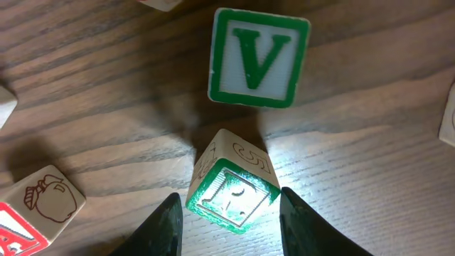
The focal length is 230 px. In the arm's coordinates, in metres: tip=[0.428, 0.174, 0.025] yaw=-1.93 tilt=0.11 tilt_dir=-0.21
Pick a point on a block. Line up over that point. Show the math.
Block: at (259, 40)
Spot straight below the gripper: (224, 211)
Error right in the picture: about 0.011 m
Error up in the picture: about 0.066 m
Picture right, in the arm's axes = (cos(yaw), sin(yaw)) = (cos(-1.93), sin(-1.93)) = (-0.352, -0.936)
Picture up, in the arm's axes = (-sin(yaw), cos(yaw)) = (0.936, -0.352)
Move = error right * picture right + error up * picture up = 0.011 * (-0.352, -0.936) + 0.066 * (0.936, -0.352) = (0.058, -0.034) m
Target = tip + move = (0.428, 0.174) + (0.058, -0.034) = (0.486, 0.140) m
Length of the move = sqrt(0.058^2 + (-0.034)^2) = 0.067 m
Already lined up (within 0.02 m)? 0.067 >= 0.02, so no
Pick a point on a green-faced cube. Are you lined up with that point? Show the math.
Green-faced cube: at (234, 185)
Spot straight below the gripper: (224, 211)
Error right in the picture: about 0.004 m
Error up in the picture: about 0.012 m
Picture right, in the arm's axes = (cos(yaw), sin(yaw)) = (cos(-1.93), sin(-1.93)) = (-0.352, -0.936)
Picture up, in the arm's axes = (-sin(yaw), cos(yaw)) = (0.936, -0.352)
Move = error right * picture right + error up * picture up = 0.004 * (-0.352, -0.936) + 0.012 * (0.936, -0.352) = (0.010, -0.008) m
Target = tip + move = (0.428, 0.174) + (0.010, -0.008) = (0.438, 0.166) m
Length of the move = sqrt(0.010^2 + (-0.008)^2) = 0.013 m
Lined up (within 0.02 m)? 0.013 < 0.02, so yes
